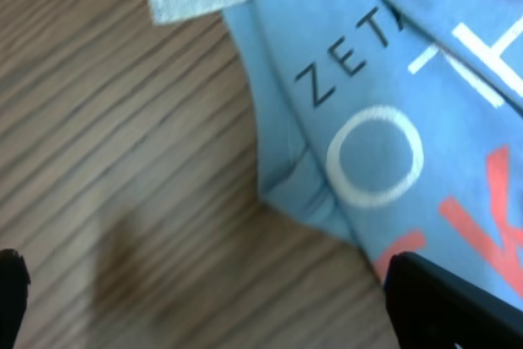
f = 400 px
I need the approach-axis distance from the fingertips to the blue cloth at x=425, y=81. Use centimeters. 7.5 cm.
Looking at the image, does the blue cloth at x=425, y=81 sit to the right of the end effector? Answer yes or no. Yes.
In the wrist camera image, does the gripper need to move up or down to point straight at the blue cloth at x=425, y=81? Up.
